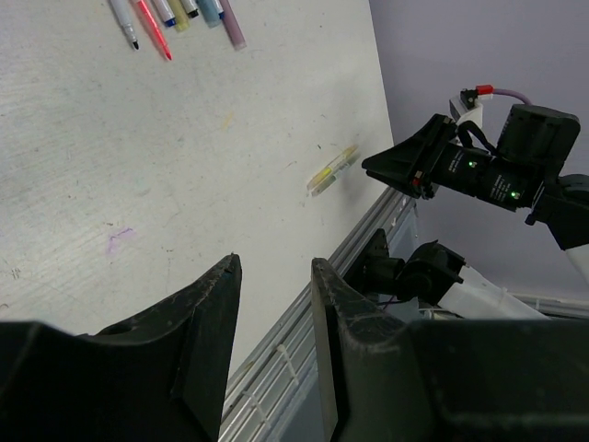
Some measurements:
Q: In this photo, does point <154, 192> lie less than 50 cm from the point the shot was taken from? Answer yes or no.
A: yes
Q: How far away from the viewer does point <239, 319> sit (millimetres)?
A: I'd say 381 mm.
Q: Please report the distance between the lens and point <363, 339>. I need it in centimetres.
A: About 6.4 cm.
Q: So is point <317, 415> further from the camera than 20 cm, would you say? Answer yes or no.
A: yes
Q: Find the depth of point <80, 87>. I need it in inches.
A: 9.7 in.
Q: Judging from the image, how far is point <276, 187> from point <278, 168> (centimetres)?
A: Approximately 2.2 cm.
